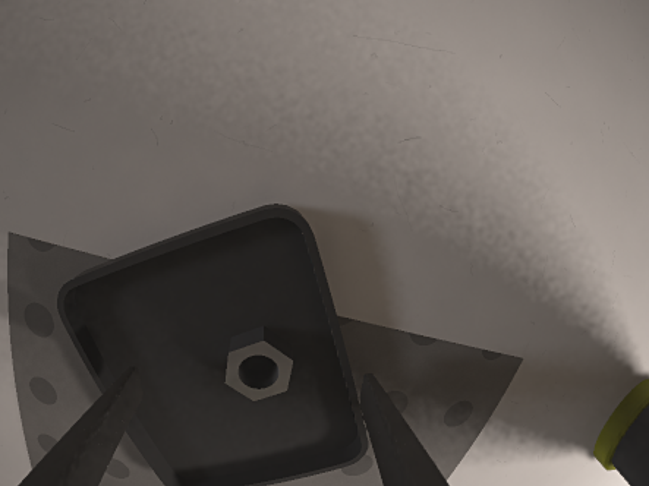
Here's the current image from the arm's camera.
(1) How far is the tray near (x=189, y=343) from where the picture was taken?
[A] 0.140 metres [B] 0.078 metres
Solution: [A]
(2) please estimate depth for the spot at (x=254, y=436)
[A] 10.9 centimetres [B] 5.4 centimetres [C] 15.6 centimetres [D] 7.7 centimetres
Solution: [C]
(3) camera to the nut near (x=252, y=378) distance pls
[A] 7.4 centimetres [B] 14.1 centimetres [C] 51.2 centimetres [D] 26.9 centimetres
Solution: [B]
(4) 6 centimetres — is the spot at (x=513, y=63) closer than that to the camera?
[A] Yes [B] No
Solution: [B]
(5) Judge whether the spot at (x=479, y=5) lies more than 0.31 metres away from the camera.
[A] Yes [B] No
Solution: [B]
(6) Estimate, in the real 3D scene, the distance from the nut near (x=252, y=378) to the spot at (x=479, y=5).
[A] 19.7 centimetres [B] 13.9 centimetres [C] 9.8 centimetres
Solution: [A]
